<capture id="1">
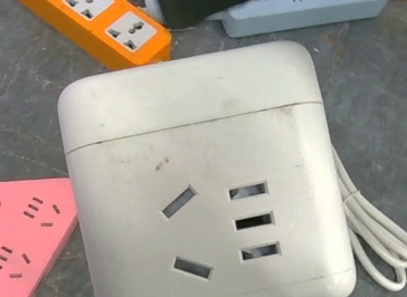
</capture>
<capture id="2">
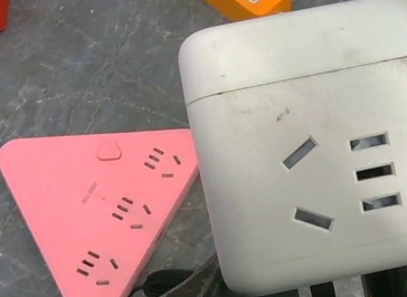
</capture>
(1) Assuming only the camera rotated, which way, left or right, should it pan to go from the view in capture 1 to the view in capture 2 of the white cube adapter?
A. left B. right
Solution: A
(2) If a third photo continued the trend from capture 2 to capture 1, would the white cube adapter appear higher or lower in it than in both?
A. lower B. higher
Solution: A
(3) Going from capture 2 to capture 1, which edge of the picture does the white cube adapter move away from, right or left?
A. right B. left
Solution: A
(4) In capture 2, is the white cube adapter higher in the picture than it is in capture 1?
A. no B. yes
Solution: B
